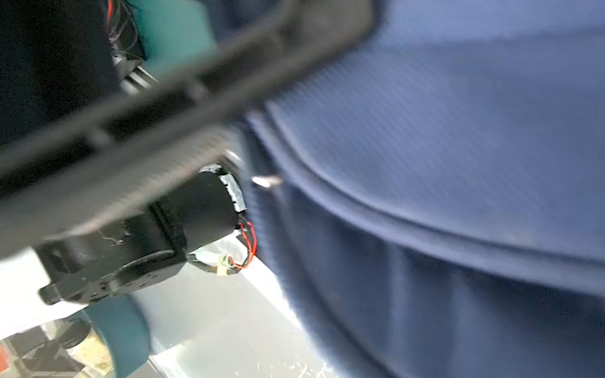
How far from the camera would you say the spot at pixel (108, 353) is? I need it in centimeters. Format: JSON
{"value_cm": 71.6}
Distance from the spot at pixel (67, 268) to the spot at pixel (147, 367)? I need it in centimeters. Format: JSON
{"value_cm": 67.3}
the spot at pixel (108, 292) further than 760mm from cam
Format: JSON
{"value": false}
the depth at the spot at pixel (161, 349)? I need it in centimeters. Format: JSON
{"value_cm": 78.4}
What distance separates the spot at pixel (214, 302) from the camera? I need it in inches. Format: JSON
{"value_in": 21.6}
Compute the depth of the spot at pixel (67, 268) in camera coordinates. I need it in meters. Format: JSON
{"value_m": 0.303}
